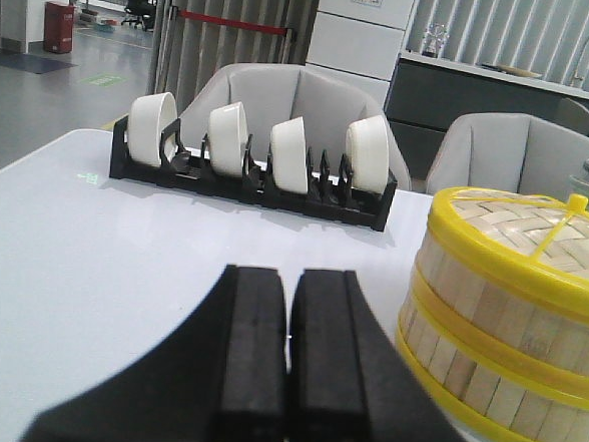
**Question:** I need to know if the surface at 410,425 is closer than 4 cm to the camera.
**Answer:** No.

**Question:** What's the distance to the surface at 4,412 from the camera position?
**Answer:** 31.4 cm.

**Question:** I want to know how far the surface at 92,143 is from the camera.
**Answer:** 80.5 cm.

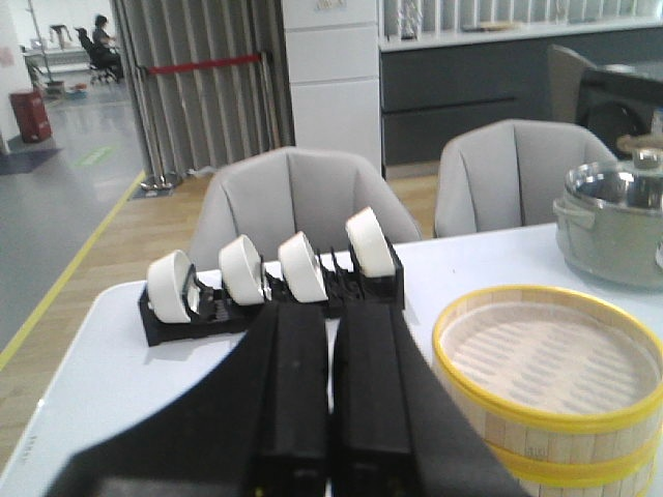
**Question:** I need to know if the surface at 154,275 is closer than 100 cm to the camera.
**Answer:** Yes.

**Question:** What's the distance to the surface at 391,203 from the camera position?
**Answer:** 108.3 cm.

**Question:** I want to know how far the surface at 553,126 is from the camera.
**Answer:** 121.7 cm.

